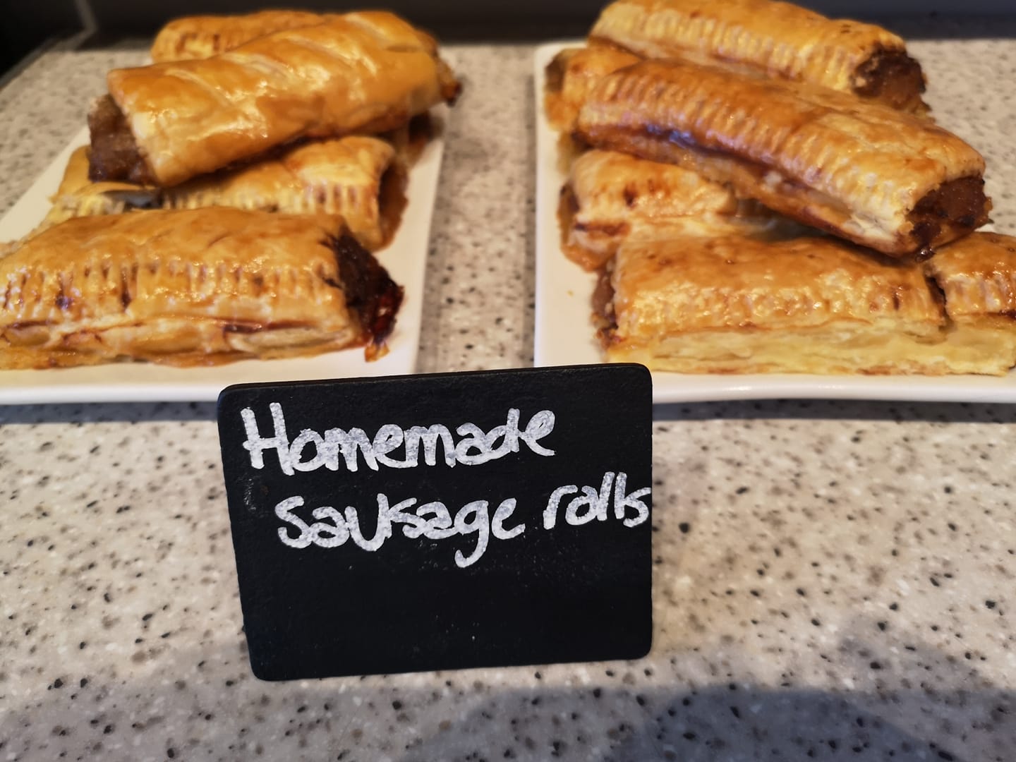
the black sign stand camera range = 311 mm
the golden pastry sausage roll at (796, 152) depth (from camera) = 401 mm
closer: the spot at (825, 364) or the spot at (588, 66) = The spot at (825, 364)
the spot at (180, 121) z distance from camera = 426 mm
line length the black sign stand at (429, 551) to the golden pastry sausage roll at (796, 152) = 188 mm
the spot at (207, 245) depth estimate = 399 mm
